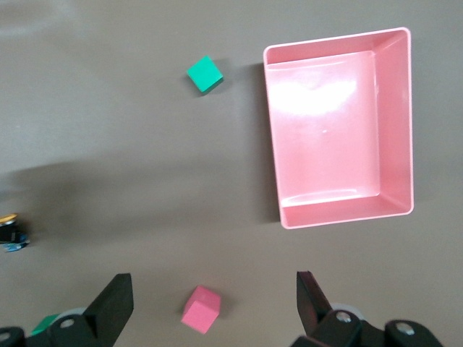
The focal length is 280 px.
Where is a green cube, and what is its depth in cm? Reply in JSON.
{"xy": [205, 74], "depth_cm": 51.3}
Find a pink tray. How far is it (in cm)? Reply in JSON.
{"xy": [340, 90], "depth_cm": 55.6}
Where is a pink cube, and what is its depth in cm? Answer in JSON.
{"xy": [201, 311], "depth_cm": 59.1}
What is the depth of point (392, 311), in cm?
65.0
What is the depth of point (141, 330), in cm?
67.2
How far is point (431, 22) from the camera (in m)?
0.528
